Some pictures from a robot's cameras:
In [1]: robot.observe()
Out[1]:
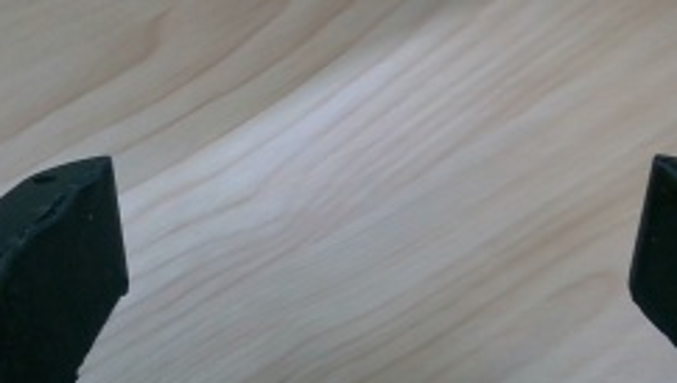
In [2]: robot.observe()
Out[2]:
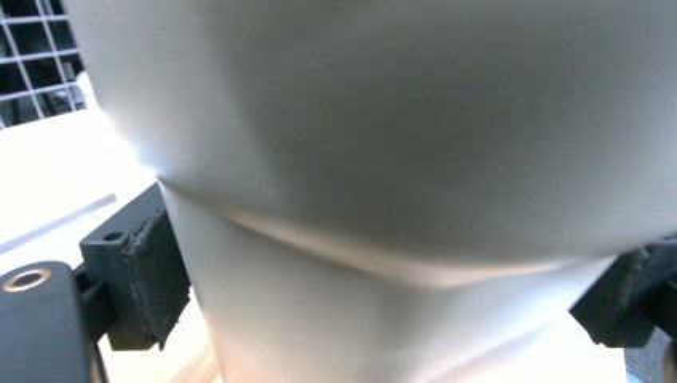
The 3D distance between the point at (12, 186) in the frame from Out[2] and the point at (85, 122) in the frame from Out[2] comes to 4.8 inches.
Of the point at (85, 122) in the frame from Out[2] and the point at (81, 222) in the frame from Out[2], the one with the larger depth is the point at (85, 122) in the frame from Out[2].
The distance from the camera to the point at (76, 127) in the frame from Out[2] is 14.5 inches.
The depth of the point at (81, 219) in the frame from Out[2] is 10.2 inches.
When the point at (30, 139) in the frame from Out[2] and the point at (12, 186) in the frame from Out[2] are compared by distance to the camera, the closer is the point at (12, 186) in the frame from Out[2].
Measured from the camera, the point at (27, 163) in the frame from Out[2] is 12.0 inches away.
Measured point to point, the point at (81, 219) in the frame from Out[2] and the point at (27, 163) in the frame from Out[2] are 4.1 inches apart.
